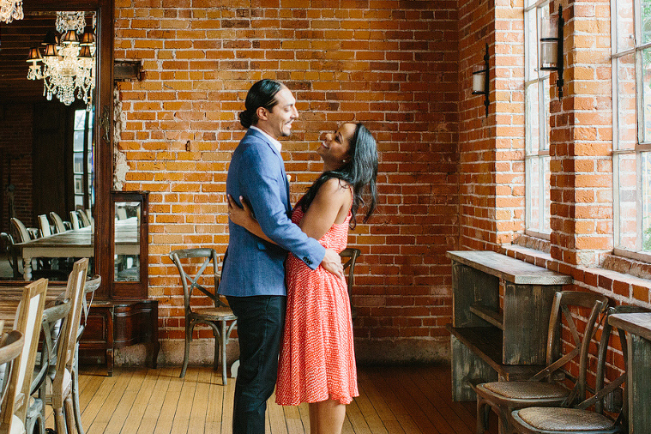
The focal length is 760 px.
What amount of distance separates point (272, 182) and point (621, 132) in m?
1.78

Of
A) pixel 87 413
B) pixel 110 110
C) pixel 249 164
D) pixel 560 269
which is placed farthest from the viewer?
pixel 110 110

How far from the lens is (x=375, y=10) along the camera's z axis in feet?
19.3

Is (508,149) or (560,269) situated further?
(508,149)

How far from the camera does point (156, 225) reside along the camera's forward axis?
230 inches

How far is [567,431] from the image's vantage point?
287 cm

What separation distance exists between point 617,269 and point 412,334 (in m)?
2.65

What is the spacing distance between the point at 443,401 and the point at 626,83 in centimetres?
238

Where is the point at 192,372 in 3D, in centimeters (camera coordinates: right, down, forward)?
(-99, 116, 567)

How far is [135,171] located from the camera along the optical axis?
228 inches

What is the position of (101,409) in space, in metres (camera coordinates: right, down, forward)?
(-1.39, 1.19, 4.72)

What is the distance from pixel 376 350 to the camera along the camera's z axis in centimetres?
601

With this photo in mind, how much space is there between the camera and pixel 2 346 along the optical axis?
2340 millimetres

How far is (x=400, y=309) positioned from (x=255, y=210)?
315 centimetres

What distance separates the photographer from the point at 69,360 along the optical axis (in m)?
3.59

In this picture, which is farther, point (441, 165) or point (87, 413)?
point (441, 165)

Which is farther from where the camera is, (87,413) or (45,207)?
(45,207)

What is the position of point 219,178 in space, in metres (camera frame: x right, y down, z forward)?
(-0.83, -0.30, 5.86)

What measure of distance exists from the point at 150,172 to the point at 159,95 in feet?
1.98

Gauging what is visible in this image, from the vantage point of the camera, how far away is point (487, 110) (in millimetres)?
5173

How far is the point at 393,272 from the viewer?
19.7ft

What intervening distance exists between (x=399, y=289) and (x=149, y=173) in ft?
7.06

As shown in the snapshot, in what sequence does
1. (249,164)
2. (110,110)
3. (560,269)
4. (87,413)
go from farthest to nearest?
(110,110) > (87,413) > (560,269) > (249,164)
